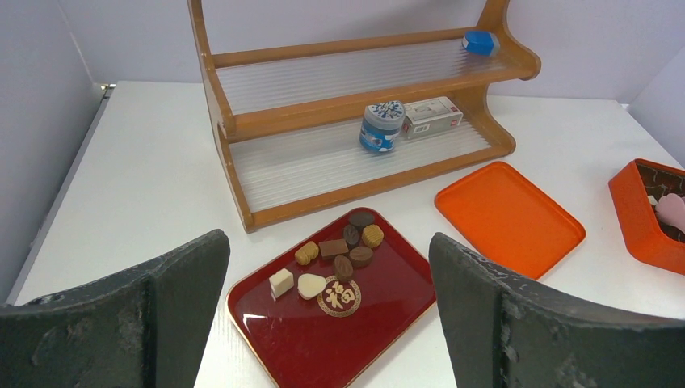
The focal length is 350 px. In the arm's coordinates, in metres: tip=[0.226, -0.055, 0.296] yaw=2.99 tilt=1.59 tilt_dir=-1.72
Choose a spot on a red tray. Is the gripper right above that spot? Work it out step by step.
Red tray: at (315, 347)
Spot straight below the gripper: (296, 387)
Gap right in the picture ≈ 0.017 m
Gap up in the picture ≈ 0.041 m
Picture right, in the arm's axes = (cos(yaw), sin(yaw)) = (cos(2.99), sin(2.99)) = (-0.989, 0.151)
Picture up, in the arm's axes = (-sin(yaw), cos(yaw)) = (-0.151, -0.989)
Move = gap right × picture right + gap up × picture up = 0.017 × (-0.989, 0.151) + 0.041 × (-0.151, -0.989) = (-0.023, -0.038) m
New position = tip + move = (0.226, -0.055) + (-0.023, -0.038) = (0.203, -0.093) m
Length of the move = √((-0.023)² + (-0.038)²) = 0.044 m
Lined up (within 0.02 m)? 0.044 ≥ 0.02, so no
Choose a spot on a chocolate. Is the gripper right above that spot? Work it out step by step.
Chocolate: at (360, 254)
Spot straight below the gripper: (296, 387)
Gap right in the picture ≈ 0.069 m
Gap up in the picture ≈ 0.158 m
Picture right, in the arm's axes = (cos(yaw), sin(yaw)) = (cos(2.99), sin(2.99)) = (-0.989, 0.151)
Picture up, in the arm's axes = (-sin(yaw), cos(yaw)) = (-0.151, -0.989)
Move = gap right × picture right + gap up × picture up = 0.069 × (-0.989, 0.151) + 0.158 × (-0.151, -0.989) = (-0.092, -0.146) m
New position = tip + move = (0.226, -0.055) + (-0.092, -0.146) = (0.134, -0.201) m
Length of the move = √((-0.092)² + (-0.146)²) = 0.173 m
Lined up (within 0.02 m)? 0.173 ≥ 0.02, so no
